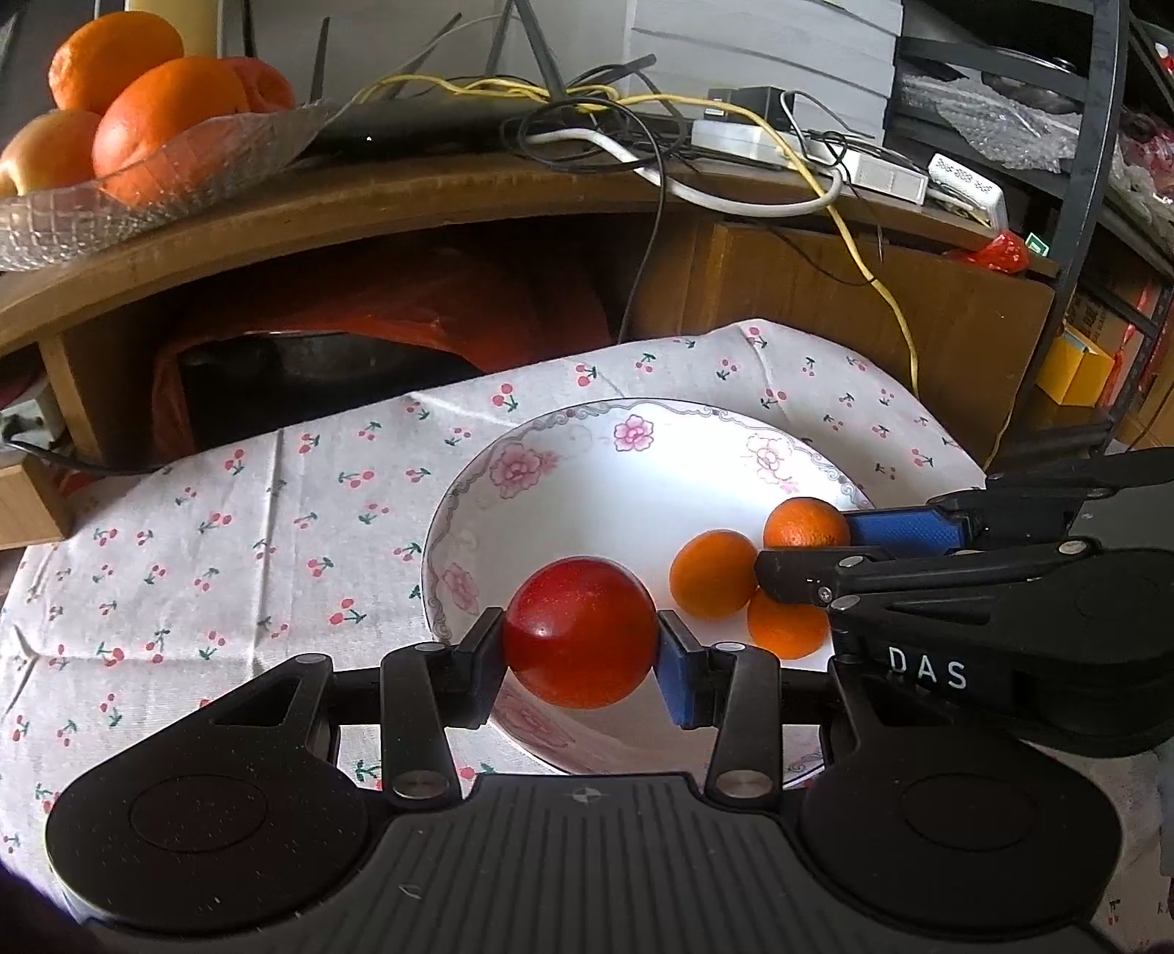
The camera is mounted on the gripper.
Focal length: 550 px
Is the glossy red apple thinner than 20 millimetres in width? No.
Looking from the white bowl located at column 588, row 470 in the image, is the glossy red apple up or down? Down.
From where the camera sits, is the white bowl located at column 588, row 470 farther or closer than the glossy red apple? Farther.
